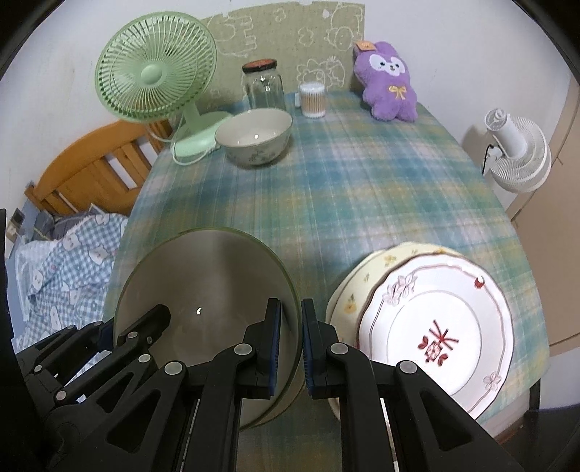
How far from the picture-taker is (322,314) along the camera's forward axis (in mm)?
231

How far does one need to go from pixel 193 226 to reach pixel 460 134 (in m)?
0.89

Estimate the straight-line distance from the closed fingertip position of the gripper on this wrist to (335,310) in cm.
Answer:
7.6

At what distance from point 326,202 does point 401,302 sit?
172 mm

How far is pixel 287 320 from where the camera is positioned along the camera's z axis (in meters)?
0.11

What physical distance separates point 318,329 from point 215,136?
13.03 inches

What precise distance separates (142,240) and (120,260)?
0.06 meters

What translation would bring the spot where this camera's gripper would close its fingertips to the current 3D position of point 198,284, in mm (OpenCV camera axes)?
(-68, -10, 26)

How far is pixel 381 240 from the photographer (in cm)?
26.5

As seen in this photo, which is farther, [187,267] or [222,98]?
[222,98]

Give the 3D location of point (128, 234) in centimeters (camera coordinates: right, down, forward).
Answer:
(-28.8, -2.7, 32.7)

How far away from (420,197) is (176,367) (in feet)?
1.16

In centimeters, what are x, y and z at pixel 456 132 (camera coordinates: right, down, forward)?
(60.1, -41.5, 54.6)

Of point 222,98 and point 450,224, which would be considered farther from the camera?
point 222,98

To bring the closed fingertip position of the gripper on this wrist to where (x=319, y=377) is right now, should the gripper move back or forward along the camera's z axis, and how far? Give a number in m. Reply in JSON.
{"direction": "back", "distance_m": 0.061}

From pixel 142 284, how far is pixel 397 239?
0.912 ft

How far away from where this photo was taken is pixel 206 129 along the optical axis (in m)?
0.42

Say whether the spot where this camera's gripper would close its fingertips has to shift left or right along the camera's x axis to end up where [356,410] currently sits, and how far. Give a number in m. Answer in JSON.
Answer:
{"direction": "right", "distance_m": 0.018}

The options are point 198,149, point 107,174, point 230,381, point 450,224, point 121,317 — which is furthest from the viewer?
point 107,174

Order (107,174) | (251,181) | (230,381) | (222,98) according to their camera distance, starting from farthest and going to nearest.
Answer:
(107,174) > (222,98) > (251,181) > (230,381)

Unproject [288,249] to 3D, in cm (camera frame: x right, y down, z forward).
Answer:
(0.0, 0.0, 27.4)

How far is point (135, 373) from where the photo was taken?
0.07m

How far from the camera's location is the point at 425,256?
19.4 centimetres

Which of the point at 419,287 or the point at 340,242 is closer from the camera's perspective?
the point at 419,287

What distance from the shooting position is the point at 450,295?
0.614ft

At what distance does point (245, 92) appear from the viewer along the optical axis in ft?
1.56

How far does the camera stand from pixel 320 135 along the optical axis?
39.1 centimetres
